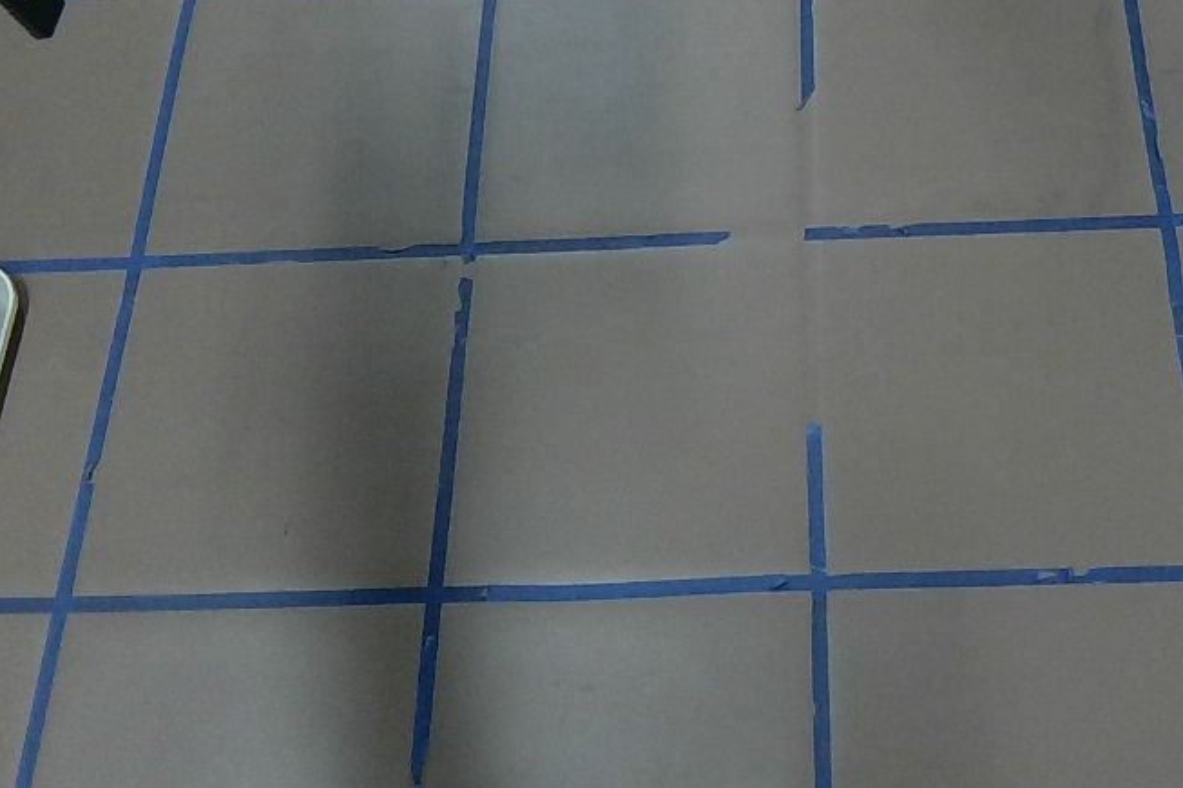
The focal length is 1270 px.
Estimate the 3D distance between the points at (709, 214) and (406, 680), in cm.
36.0
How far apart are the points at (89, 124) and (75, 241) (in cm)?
9.8
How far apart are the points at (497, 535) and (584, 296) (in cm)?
17.0
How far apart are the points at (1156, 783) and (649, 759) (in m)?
0.29
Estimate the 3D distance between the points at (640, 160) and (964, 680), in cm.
41.7
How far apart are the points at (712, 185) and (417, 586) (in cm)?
33.3
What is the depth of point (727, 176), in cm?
90.6
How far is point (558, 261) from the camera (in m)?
0.88
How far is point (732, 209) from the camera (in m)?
0.90
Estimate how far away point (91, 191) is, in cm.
93.1
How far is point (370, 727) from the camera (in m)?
0.76
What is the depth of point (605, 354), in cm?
86.0
